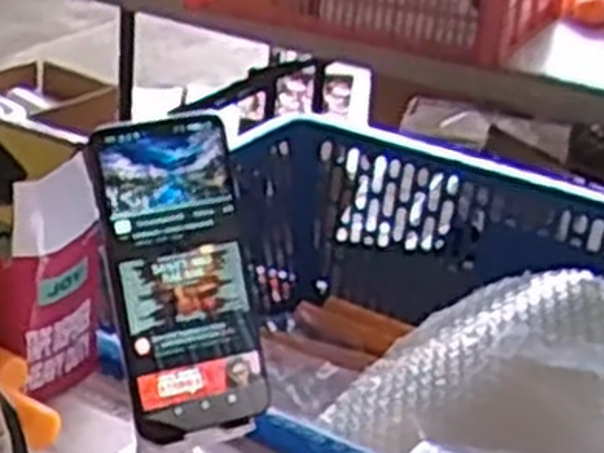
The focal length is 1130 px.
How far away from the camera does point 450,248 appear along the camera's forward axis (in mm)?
1057

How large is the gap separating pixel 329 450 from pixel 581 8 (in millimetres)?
1205

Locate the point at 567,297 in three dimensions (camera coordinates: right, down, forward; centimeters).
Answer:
(19.5, 5.3, 86.2)

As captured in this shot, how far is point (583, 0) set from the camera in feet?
5.580

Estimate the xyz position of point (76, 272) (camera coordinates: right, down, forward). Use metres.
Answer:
(-0.139, 0.028, 0.687)

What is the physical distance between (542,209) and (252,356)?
0.452 meters

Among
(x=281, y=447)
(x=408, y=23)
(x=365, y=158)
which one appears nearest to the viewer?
(x=281, y=447)

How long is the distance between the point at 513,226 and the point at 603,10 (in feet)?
2.529

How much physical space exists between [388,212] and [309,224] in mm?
82

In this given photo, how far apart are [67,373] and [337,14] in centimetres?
90.9

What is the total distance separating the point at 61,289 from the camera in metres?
0.681

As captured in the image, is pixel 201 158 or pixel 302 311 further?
pixel 302 311

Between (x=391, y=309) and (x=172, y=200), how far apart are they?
21.76 inches

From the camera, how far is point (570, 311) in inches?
33.50

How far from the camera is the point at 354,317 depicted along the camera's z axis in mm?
1090

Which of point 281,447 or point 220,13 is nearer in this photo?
point 281,447

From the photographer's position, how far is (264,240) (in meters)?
1.122

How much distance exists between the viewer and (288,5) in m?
1.548

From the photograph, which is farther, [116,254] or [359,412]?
[359,412]

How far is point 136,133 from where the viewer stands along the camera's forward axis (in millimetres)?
575

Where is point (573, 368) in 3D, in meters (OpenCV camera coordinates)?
(0.185, 0.098, 0.797)

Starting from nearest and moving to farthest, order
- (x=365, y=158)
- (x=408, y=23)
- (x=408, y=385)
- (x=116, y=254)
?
(x=116, y=254) < (x=408, y=385) < (x=365, y=158) < (x=408, y=23)

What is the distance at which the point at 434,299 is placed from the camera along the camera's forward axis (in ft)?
3.548
